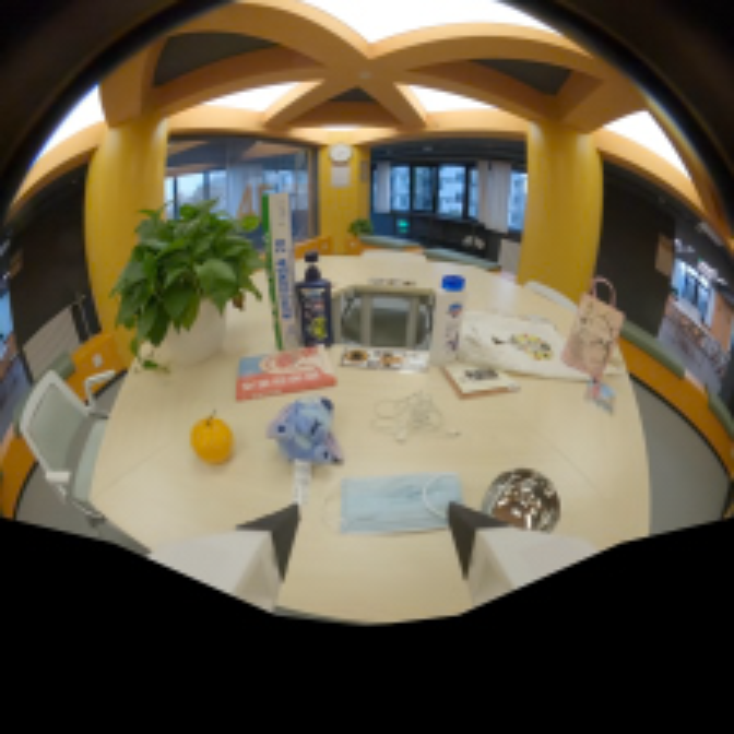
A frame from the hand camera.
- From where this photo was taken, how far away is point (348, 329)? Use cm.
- 161.3 cm
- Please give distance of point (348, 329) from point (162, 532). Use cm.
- 142.9 cm
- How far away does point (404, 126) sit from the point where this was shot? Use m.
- 3.026 m
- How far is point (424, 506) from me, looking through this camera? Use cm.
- 34.9 cm
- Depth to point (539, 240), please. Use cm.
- 217.7 cm
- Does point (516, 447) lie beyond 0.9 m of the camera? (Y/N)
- N
